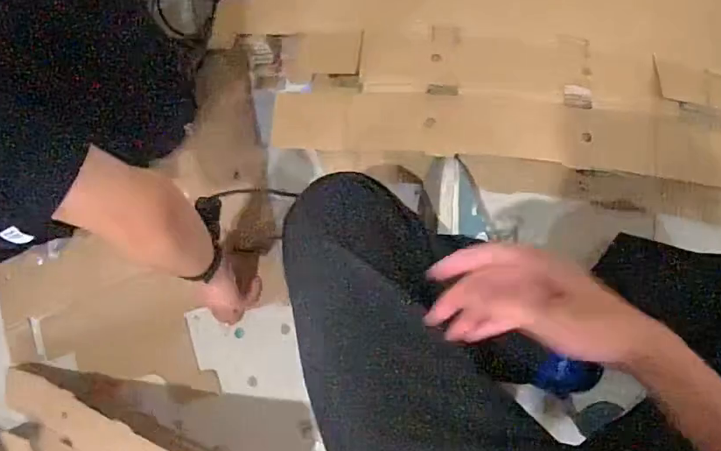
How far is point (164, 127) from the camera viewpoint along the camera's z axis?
2.680ft

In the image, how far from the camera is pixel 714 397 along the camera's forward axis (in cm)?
29.3

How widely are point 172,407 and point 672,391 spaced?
2.426 ft

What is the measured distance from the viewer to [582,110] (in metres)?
0.656

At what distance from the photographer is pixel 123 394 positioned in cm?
81.3

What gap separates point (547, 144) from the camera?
2.204 ft

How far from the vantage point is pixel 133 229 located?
17.52 inches

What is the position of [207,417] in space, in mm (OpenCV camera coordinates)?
(-250, 290, 793)

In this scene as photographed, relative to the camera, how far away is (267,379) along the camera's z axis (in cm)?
79.7

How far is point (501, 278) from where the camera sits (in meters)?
0.378

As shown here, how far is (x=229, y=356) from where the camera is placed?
802mm

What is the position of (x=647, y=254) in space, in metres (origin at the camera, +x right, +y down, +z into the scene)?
(0.382, 0.023, 0.654)

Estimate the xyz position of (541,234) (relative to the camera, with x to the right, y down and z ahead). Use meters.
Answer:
(0.251, 0.007, 0.729)
